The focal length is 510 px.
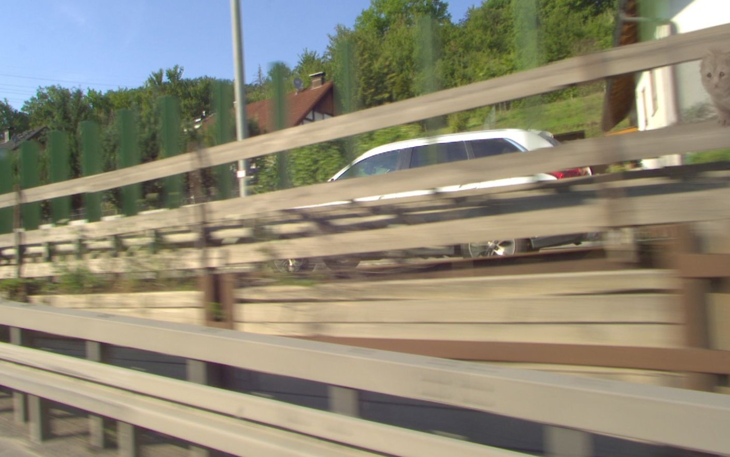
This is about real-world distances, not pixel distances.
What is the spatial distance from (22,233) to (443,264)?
4809 mm

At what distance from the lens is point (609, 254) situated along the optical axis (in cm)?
304

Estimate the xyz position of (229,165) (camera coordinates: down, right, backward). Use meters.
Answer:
(-0.53, -1.20, -4.40)

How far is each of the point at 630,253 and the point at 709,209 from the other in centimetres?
39

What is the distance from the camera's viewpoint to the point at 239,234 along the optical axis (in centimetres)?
453

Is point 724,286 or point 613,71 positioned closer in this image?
point 724,286

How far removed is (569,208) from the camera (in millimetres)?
3305

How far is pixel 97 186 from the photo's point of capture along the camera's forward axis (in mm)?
4838

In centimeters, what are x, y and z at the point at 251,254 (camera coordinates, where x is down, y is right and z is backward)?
(20, -90, -394)

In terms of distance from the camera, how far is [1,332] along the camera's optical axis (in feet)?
16.5

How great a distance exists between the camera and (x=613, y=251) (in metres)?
2.99

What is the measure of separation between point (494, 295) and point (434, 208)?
0.91 meters

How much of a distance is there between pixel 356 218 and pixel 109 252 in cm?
237

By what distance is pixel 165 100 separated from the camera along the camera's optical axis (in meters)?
4.81

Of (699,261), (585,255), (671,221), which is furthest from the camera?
(585,255)

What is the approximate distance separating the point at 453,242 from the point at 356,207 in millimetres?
897

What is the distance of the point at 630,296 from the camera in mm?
2728

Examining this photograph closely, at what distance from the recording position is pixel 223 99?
448 centimetres

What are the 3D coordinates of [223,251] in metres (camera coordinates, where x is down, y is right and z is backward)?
(0.21, -1.35, -4.71)

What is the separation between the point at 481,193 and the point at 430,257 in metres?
0.53

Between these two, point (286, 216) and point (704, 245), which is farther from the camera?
point (286, 216)

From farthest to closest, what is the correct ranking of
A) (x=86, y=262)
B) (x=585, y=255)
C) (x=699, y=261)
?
(x=86, y=262), (x=585, y=255), (x=699, y=261)

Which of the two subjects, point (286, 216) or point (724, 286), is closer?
point (724, 286)
